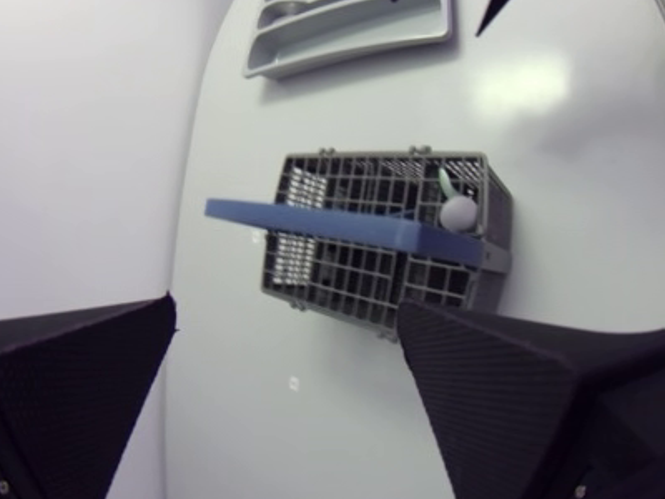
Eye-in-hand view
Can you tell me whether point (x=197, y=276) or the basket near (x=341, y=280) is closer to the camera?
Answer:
basket near (x=341, y=280)
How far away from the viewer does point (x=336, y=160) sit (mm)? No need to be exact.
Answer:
350
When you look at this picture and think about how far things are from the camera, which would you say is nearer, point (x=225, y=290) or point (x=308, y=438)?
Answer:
point (x=308, y=438)
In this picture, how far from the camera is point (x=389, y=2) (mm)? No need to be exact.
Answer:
433
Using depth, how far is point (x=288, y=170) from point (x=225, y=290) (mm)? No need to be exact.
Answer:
318
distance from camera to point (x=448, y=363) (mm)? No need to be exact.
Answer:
81
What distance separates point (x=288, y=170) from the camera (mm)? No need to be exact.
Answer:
386
